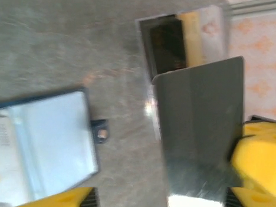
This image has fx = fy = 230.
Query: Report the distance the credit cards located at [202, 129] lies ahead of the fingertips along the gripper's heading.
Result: 2.6cm.
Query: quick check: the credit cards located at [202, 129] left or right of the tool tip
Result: Right.
